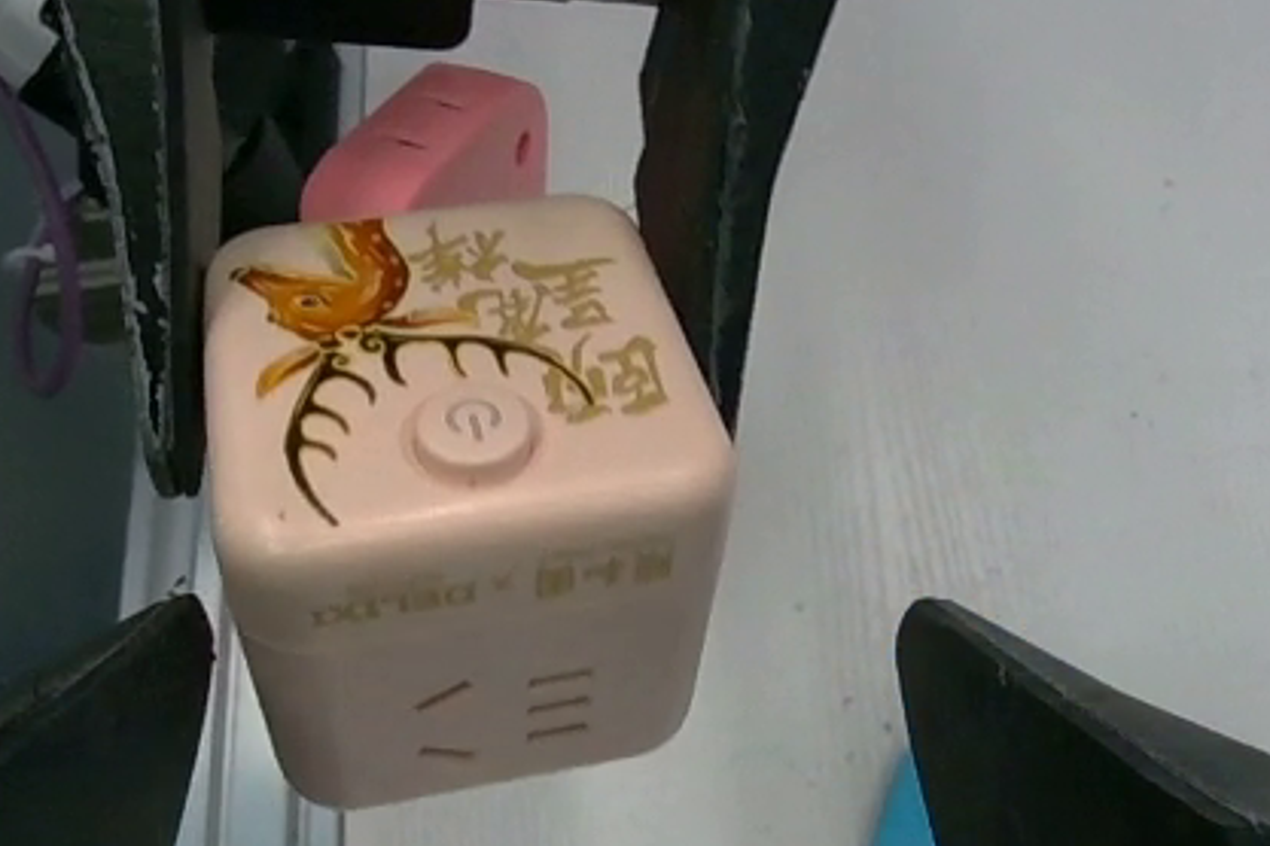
What width must the gripper clear to close on the white adapter at <473, 464>? [meters]
My estimate is 0.05 metres.
What's the as-the-crow-flies distance from the white adapter at <473, 464> to the pink socket block at <461, 138>? [meters]
They're about 0.07 metres apart.
What's the z-distance of the white adapter at <473, 464> from the camera? [meters]
The camera is 0.12 metres from the white adapter at <473, 464>.
